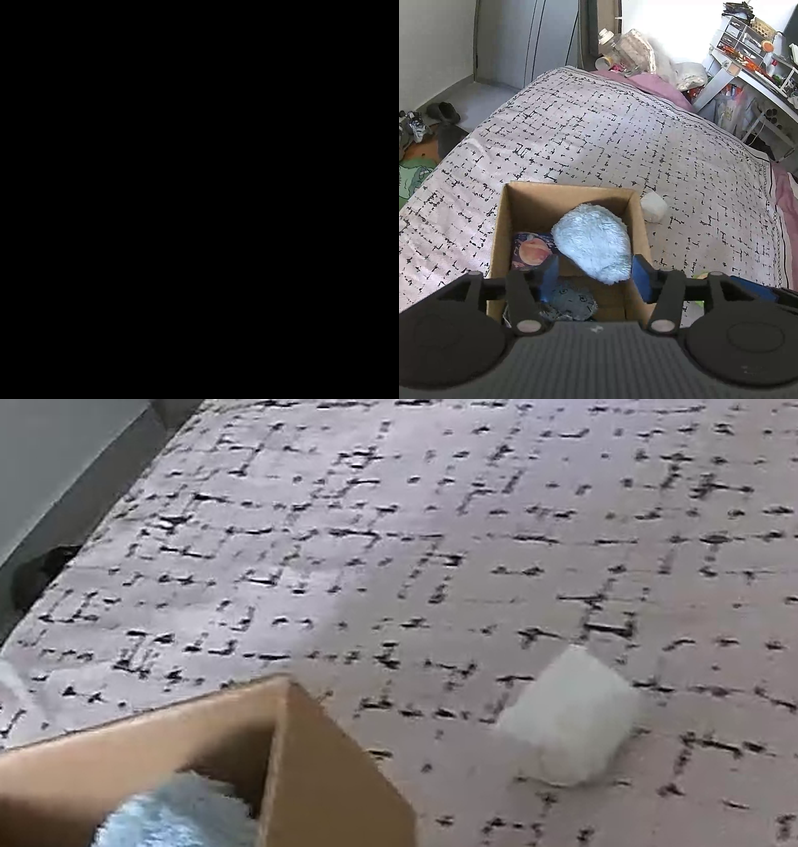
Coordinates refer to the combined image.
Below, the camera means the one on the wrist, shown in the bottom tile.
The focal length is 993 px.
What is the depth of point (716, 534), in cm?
38.3
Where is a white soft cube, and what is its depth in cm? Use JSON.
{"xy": [567, 709], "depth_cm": 32.1}
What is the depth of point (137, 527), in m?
0.56
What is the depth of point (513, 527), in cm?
44.4
